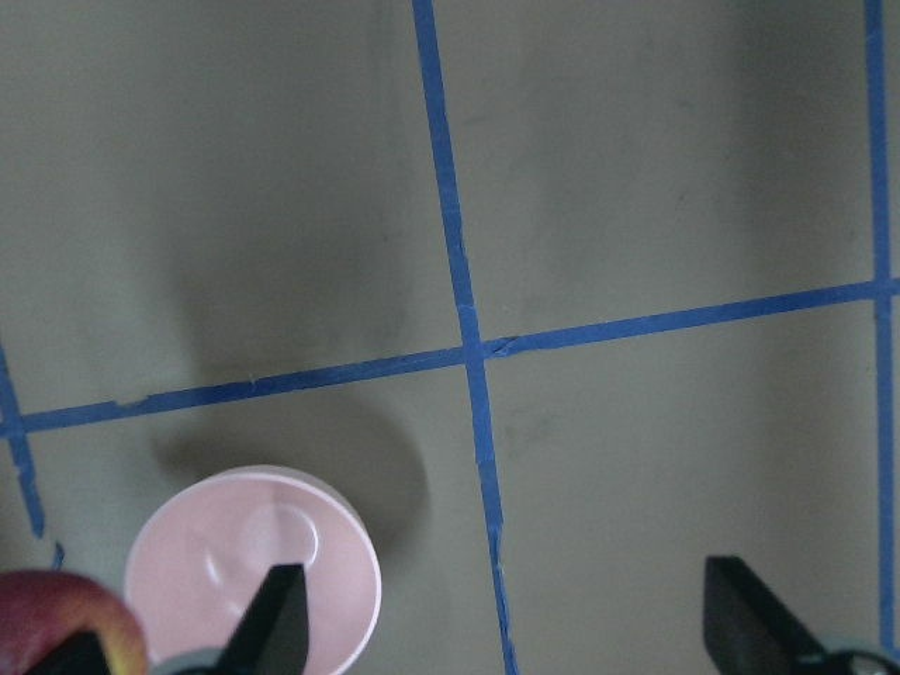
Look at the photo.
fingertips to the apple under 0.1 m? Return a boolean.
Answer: false
